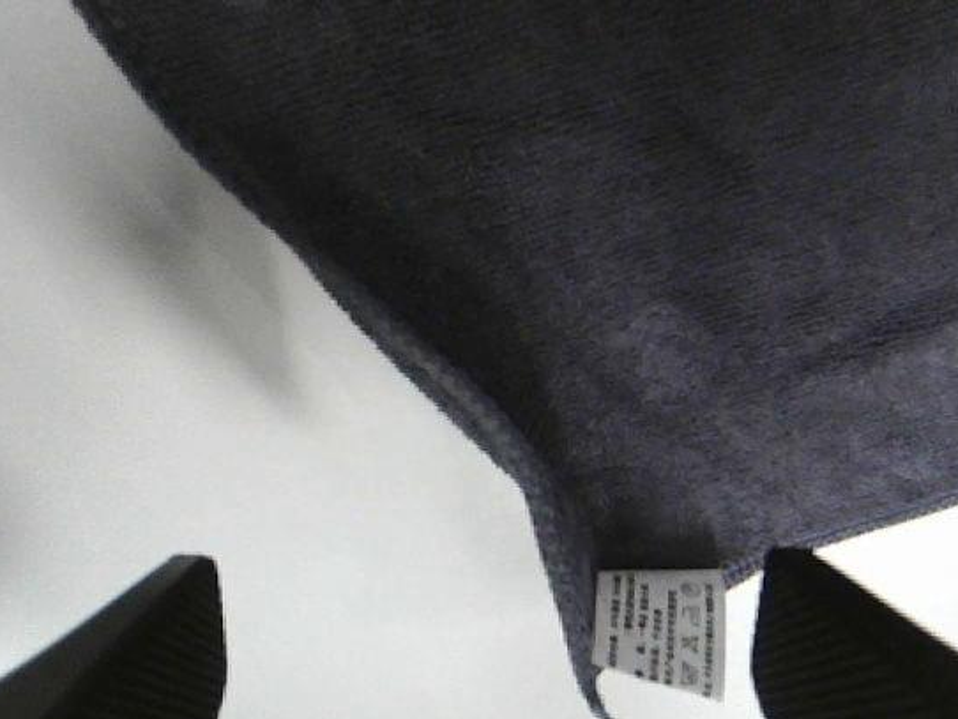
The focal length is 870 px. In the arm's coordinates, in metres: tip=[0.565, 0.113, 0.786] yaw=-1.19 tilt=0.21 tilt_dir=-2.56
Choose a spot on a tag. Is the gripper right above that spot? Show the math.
Tag: pixel (660, 633)
Spot straight below the gripper: (476, 441)
Gap right in the image: about 0.038 m
Gap up in the image: about -0.043 m
Image right, in the arm's axes = (cos(yaw), sin(yaw)) = (cos(-1.19), sin(-1.19)) = (0.372, -0.928)
Image up, in the arm's axes = (-sin(yaw), cos(yaw)) = (0.928, 0.372)
Move = gap right * image right + gap up * image up = 0.038 * (0.372, -0.928) + (-0.043) * (0.928, 0.372) = (-0.026, -0.051) m
Target = tip + move = (0.565, 0.113) + (-0.026, -0.051) = (0.539, 0.062) m
Length of the move = sqrt((-0.026)^2 + (-0.051)^2) = 0.057 m
Lined up (within 0.02 m)? 0.057 >= 0.02, so no
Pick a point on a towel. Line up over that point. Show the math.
Towel: pixel (722, 265)
Spot straight below the gripper: (476, 441)
Gap right in the image: about 0.043 m
Gap up in the image: about 0.028 m
Image right, in the arm's axes = (cos(yaw), sin(yaw)) = (cos(-1.19), sin(-1.19)) = (0.372, -0.928)
Image up, in the arm's axes = (-sin(yaw), cos(yaw)) = (0.928, 0.372)
Move = gap right * image right + gap up * image up = 0.043 * (0.372, -0.928) + 0.028 * (0.928, 0.372) = (0.042, -0.029) m
Target = tip + move = (0.565, 0.113) + (0.042, -0.029) = (0.607, 0.084) m
Length of the move = sqrt(0.042^2 + (-0.029)^2) = 0.051 m
Lined up already (within 0.02 m)? 0.051 >= 0.02, so no
